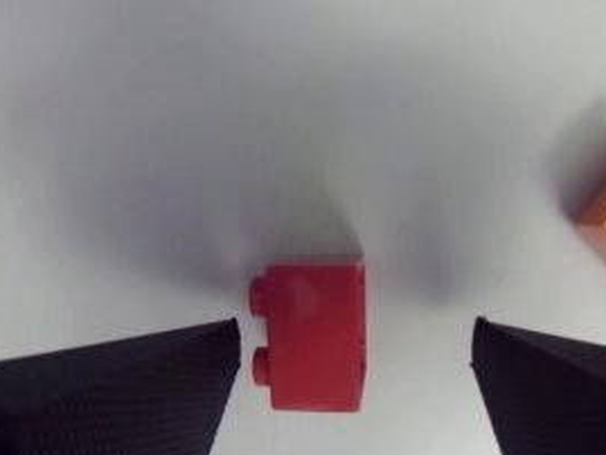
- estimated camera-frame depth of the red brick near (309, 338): 10.4 cm
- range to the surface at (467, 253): 12.8 cm
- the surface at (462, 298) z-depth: 12.8 cm
